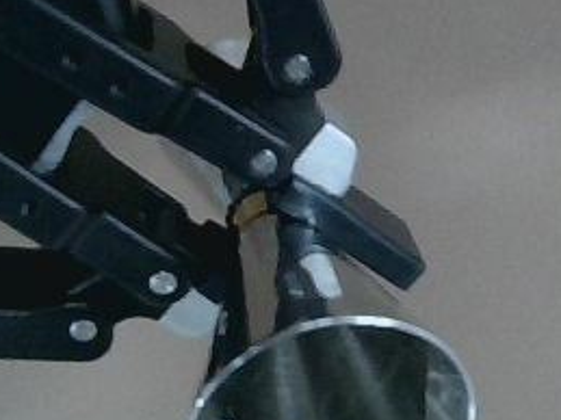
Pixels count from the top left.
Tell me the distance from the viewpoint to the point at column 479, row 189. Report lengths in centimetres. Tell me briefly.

The camera is 33.6 cm from the point at column 479, row 189.

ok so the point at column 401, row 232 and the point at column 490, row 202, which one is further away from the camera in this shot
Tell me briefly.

That's the point at column 490, row 202.

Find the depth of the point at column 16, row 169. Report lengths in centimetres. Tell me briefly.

The point at column 16, row 169 sits about 14.9 cm away.

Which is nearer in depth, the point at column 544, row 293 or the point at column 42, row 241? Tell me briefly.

It's the point at column 42, row 241.

